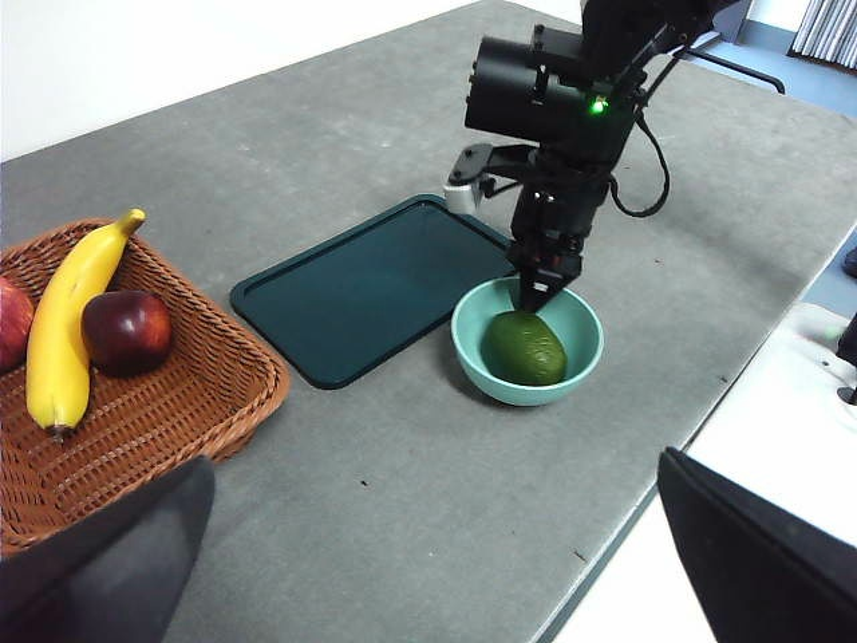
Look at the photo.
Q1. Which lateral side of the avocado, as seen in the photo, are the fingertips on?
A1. left

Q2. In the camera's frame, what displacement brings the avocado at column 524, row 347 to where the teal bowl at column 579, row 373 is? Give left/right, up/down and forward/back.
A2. 1.7 in right; 0.8 in down; 0.1 in back

